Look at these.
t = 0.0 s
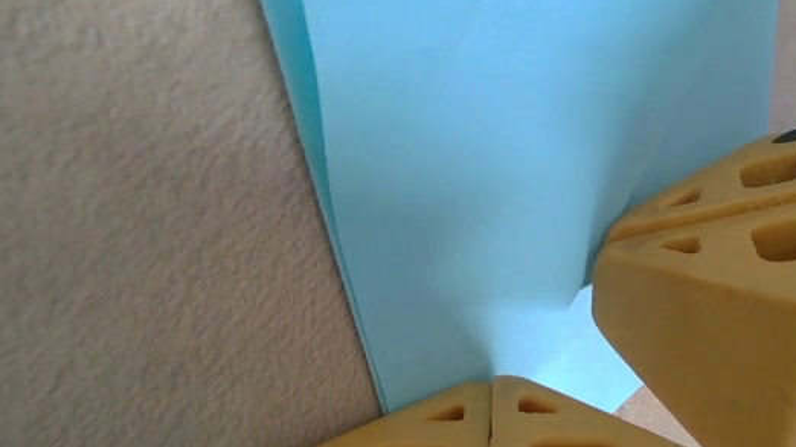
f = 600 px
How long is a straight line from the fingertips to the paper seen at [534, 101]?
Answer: Around 48 millimetres to the paper seen at [534, 101].
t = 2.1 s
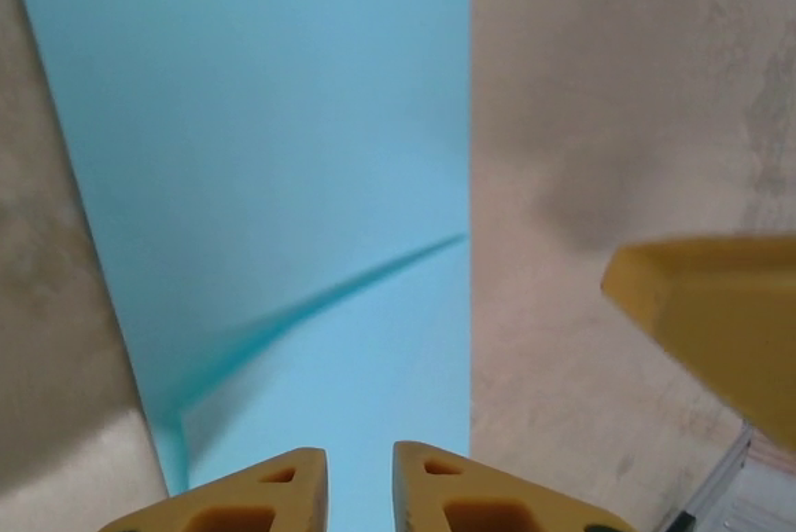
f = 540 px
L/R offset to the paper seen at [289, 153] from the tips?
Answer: About 14 millimetres to the left.
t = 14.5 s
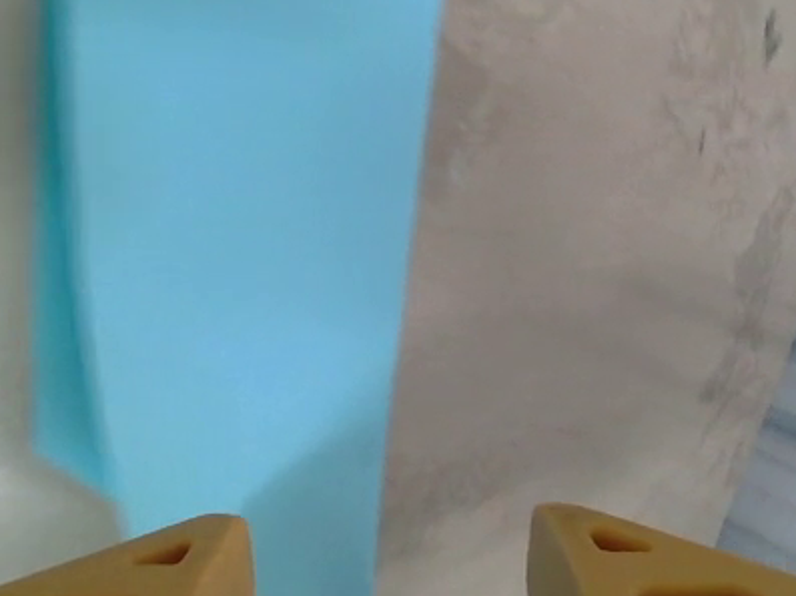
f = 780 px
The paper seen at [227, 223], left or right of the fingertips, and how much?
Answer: That's 32 millimetres to the left.
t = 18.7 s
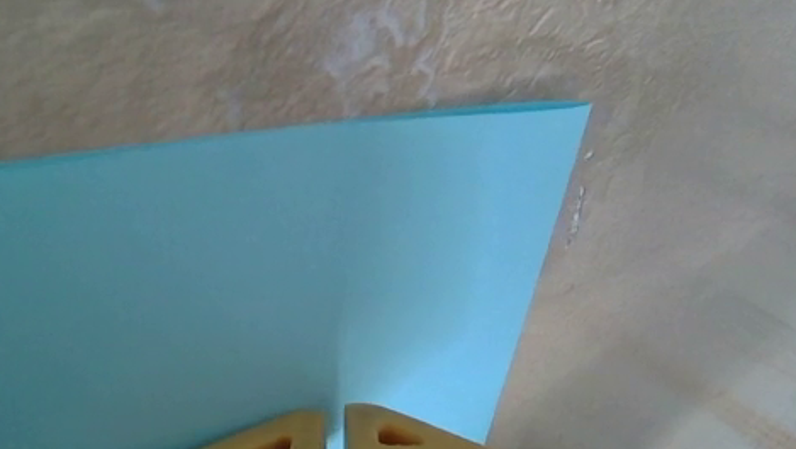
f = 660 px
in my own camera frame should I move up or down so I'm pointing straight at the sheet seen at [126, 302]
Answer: Should be up.
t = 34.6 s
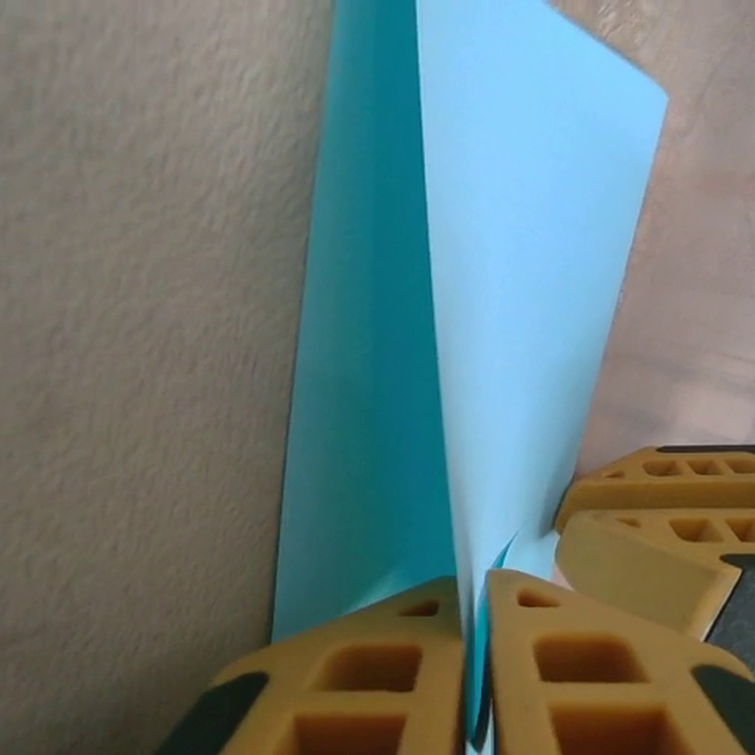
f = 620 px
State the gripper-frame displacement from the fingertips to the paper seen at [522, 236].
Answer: Move 9 millimetres to the right, 45 millimetres up and 42 millimetres forward.
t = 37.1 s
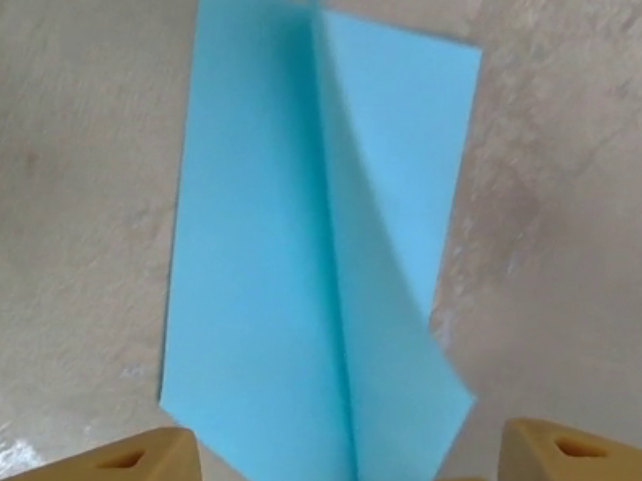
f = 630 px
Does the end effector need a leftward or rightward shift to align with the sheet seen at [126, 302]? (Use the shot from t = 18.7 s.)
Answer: Going by the photo, left.
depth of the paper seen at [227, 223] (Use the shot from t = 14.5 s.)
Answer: 159 millimetres or so.
